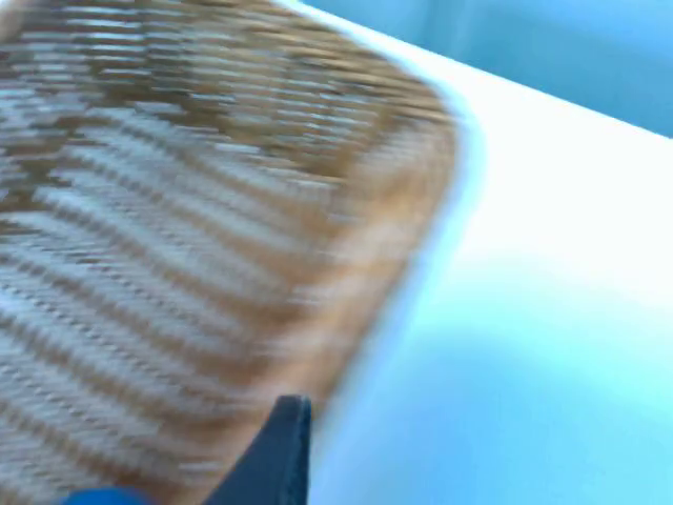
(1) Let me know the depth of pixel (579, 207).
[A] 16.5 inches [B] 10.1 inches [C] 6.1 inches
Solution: [A]
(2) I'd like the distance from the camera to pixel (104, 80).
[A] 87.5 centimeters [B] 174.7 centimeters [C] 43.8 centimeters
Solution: [C]
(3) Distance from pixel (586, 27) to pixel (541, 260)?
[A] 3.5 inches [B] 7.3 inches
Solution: [B]
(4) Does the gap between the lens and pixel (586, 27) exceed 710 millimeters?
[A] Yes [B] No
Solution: [B]
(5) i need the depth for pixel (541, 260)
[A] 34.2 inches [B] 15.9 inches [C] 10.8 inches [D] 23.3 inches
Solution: [B]
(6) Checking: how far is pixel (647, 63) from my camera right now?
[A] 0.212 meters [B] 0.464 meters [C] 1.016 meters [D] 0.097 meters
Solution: [B]
